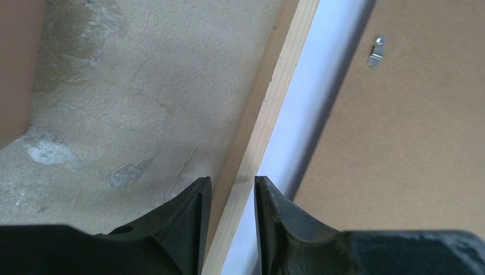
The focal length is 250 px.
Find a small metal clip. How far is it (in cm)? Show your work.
Position in the image: (376, 57)
Edge pixels: (372, 67), (383, 36)
Size in the image = sqrt((383 - 372)**2 + (67 - 36)**2) = 33 px
Actual size ~ 2.7 cm
Depth = focal length * actual size / size in the image = 250 * 2.7 / 33 = 20.5 cm
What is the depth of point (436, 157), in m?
0.246
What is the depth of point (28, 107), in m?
0.115
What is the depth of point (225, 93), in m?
0.159
